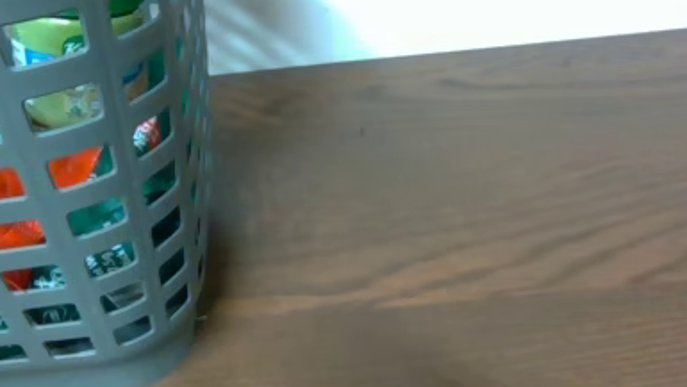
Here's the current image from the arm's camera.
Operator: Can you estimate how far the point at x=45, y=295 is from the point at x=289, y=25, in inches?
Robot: 17.3
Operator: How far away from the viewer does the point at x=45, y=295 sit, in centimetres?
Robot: 21.9
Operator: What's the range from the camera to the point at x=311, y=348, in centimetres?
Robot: 30.5
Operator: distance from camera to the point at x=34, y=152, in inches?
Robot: 7.0
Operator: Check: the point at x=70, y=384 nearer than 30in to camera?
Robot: yes
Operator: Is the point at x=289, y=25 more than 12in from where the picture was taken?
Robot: yes
